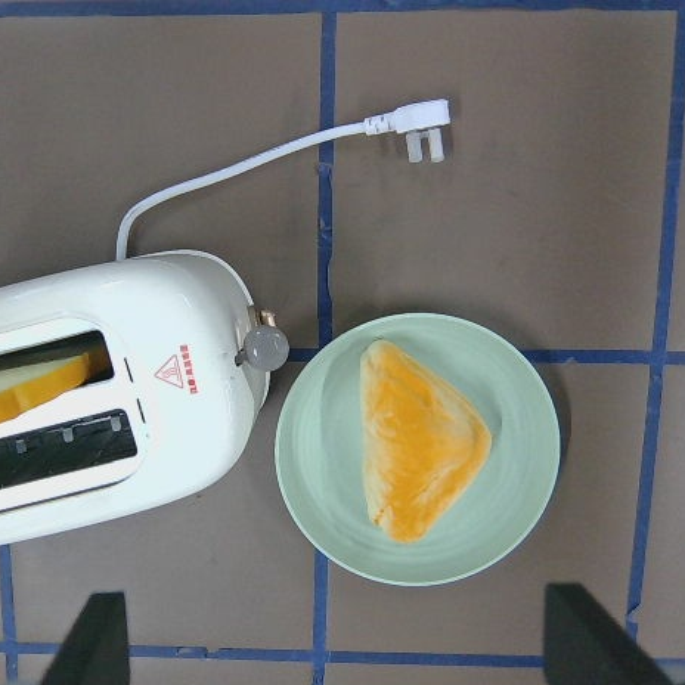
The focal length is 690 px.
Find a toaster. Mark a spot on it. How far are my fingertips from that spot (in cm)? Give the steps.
Where the fingertips would meet: at (331, 601), depth: about 16.0 cm
Toaster: at (157, 427), depth: about 34.7 cm
Forward = object depth - fingertip depth = 34.7 - 16.0 = 18.7 cm
Right of the fingertips: about -7.4 cm
Down from the fingertips: about -2.1 cm
Straight-line distance = sqrt(forward^2 + right^2 + down^2) = sqrt(18.7^2 + (-7.4)^2 + (-2.1)^2) = 20.2 cm
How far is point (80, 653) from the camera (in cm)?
11.8
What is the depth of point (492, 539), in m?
0.497
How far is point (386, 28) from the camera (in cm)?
46.1
